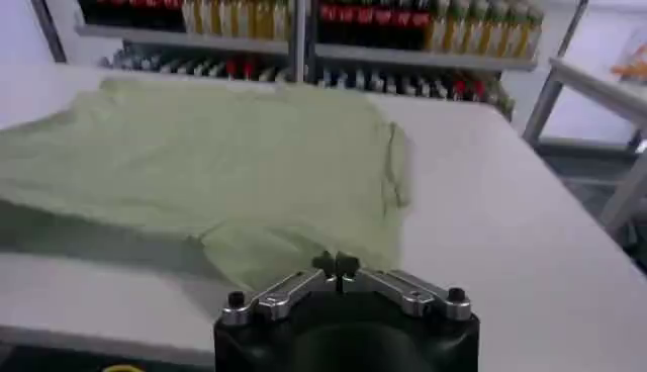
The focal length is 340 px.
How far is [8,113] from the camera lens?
533 mm

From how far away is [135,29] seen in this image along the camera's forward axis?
1.335 meters

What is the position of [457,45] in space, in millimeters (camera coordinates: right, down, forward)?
(513, -579, 1315)

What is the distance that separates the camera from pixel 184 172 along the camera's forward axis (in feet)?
1.430

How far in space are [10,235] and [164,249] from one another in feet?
0.499

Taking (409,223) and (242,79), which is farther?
(242,79)

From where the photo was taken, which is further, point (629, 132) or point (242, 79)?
point (629, 132)

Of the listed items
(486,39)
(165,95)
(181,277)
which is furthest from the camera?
(486,39)

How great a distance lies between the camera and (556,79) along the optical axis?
1.178 m

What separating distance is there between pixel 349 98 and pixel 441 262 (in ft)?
1.460

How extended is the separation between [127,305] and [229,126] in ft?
1.128

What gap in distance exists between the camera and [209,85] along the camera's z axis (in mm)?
687

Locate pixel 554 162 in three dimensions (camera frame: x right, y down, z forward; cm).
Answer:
(149.7, -20.0, 218.9)

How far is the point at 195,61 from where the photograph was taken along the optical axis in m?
1.568

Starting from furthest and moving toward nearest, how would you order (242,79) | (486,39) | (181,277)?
(242,79)
(486,39)
(181,277)

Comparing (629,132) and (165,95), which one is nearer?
(165,95)

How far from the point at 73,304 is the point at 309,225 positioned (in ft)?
0.710

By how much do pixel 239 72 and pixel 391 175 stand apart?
1.203 m

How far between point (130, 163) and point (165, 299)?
242mm

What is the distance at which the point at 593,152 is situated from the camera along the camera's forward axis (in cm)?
220.3

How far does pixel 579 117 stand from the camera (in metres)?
2.082

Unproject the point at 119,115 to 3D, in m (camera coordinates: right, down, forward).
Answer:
(-0.349, -0.129, 0.557)

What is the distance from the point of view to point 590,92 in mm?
1017
